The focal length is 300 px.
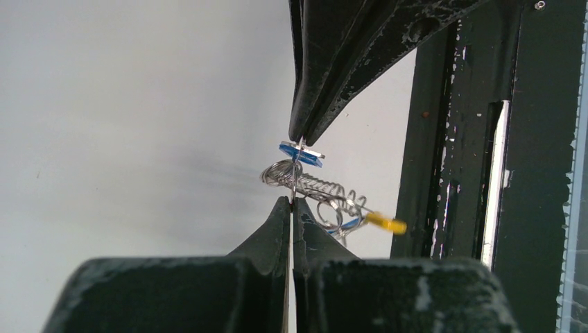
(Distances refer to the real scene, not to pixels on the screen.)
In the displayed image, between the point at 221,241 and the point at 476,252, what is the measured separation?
0.950 ft

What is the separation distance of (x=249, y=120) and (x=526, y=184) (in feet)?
1.033

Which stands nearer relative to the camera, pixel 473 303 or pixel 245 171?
pixel 473 303

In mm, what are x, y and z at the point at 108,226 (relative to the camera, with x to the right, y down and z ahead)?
(-265, 81, 419)

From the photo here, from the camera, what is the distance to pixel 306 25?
0.093 m

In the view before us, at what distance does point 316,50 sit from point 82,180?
1.543 ft

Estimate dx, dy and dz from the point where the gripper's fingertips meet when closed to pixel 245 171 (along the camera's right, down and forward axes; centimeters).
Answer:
(-6.3, -1.4, 22.9)

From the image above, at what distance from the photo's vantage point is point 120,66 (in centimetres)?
44.0

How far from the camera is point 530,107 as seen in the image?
1.006 feet

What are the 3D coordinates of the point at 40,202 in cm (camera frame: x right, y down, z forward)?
(-39.0, 5.1, 45.1)

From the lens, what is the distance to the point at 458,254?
31.0cm

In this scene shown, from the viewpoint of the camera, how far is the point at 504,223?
30.2cm

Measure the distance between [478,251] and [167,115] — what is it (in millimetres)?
414

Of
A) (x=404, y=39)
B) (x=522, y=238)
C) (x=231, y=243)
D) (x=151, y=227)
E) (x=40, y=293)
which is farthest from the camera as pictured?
(x=40, y=293)

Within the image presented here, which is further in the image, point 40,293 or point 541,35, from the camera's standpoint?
point 40,293

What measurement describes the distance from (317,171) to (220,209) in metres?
0.135

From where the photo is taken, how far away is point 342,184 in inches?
13.73

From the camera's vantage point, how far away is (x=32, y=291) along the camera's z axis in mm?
438

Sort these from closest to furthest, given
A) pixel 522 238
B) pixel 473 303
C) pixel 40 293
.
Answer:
pixel 473 303
pixel 522 238
pixel 40 293

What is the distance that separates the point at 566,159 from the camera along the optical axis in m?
0.295

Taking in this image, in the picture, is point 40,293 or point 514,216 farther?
point 40,293

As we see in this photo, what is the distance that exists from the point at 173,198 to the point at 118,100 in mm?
173

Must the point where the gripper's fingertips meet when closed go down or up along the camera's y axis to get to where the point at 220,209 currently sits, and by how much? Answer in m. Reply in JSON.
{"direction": "down", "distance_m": 0.034}

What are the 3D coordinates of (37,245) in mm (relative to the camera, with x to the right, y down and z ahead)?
(-390, 114, 445)

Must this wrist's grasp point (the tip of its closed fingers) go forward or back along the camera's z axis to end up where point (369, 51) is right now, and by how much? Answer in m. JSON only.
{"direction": "back", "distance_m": 0.052}

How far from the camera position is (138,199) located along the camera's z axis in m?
0.412

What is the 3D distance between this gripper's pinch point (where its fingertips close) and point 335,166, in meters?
0.210
